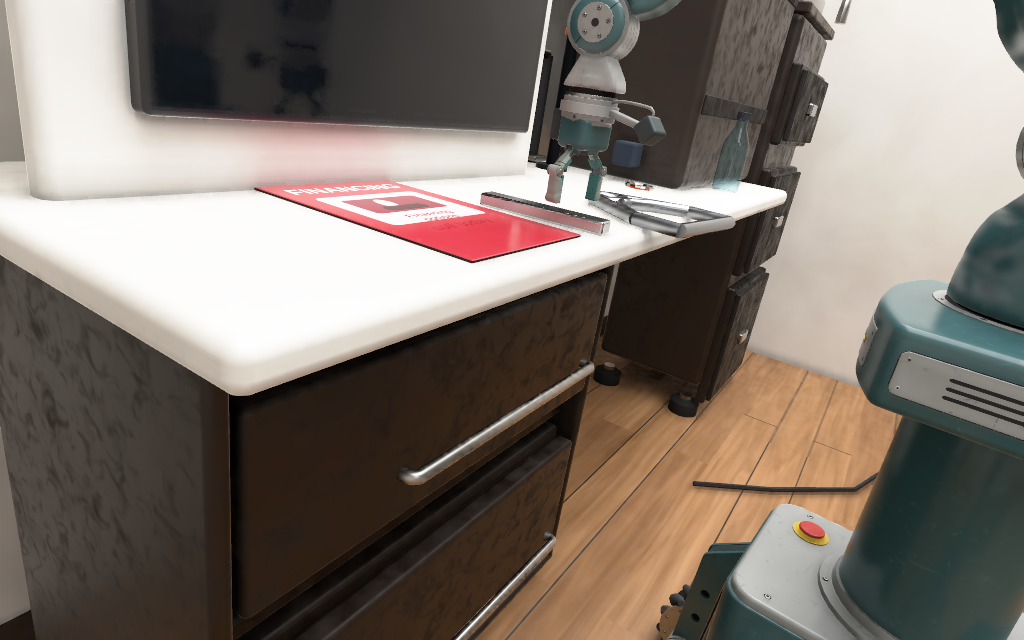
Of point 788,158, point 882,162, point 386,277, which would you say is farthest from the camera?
point 882,162

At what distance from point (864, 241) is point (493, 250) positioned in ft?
7.915

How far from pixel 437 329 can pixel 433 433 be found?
0.432 feet

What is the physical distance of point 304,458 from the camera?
57.4 centimetres

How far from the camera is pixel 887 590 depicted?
2.229ft

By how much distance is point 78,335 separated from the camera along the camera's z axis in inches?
22.34

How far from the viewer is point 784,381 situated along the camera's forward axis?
2580mm

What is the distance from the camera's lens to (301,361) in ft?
1.264

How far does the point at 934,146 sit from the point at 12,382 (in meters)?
2.795

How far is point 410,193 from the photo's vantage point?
82.0 cm

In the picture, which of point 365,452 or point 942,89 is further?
point 942,89

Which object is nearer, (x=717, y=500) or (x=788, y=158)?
(x=717, y=500)

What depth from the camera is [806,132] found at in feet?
6.647

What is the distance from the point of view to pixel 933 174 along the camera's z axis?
2.339m

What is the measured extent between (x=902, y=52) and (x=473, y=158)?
83.26 inches

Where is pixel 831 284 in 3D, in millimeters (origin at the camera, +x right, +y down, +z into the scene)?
(1358, -151, 2614)

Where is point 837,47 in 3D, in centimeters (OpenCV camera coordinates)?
(127.9, -107.1, 241.6)

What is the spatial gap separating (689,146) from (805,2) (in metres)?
0.758

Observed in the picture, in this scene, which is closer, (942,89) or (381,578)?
(381,578)

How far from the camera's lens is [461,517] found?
0.933 m

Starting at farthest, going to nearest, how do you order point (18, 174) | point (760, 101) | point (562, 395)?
point (760, 101)
point (562, 395)
point (18, 174)

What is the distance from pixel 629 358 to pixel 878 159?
1297 millimetres

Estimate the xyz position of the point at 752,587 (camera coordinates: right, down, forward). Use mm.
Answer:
(291, 324, 745)
